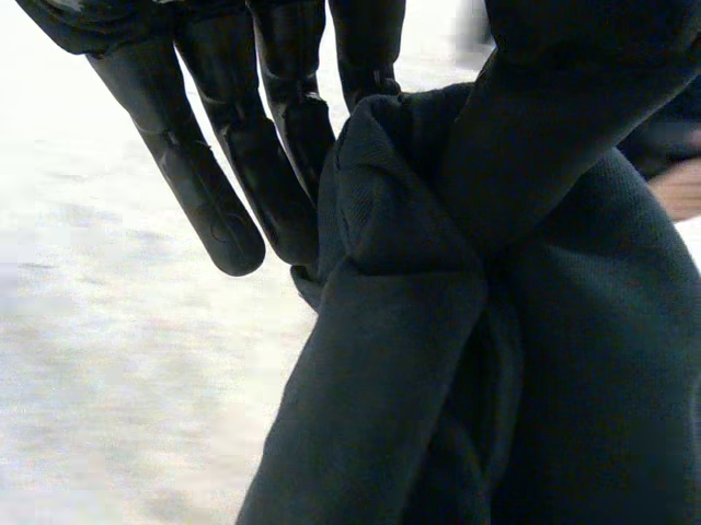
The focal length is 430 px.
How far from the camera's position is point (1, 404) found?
17.84 inches

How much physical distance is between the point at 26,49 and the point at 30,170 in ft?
0.588

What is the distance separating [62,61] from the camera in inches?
23.55

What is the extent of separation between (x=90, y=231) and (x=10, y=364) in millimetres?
180

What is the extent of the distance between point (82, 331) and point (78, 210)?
15.9 cm

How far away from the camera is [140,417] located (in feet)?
1.727

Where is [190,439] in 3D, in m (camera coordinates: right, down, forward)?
(-0.209, 0.224, 0.552)

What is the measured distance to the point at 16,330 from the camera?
47.9cm

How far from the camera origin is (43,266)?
51.2cm

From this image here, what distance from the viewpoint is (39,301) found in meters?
0.499

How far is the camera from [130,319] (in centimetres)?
55.2

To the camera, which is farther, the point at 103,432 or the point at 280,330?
the point at 280,330

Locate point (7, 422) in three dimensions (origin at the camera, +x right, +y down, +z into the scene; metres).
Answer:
(-0.364, 0.166, 0.451)

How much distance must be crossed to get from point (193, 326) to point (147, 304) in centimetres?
6.7

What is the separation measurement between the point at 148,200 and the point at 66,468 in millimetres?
349

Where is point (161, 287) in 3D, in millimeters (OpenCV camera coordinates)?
(-260, 29, 587)

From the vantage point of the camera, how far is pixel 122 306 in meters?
0.550

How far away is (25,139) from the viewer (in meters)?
0.541

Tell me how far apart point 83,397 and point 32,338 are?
8.8 centimetres
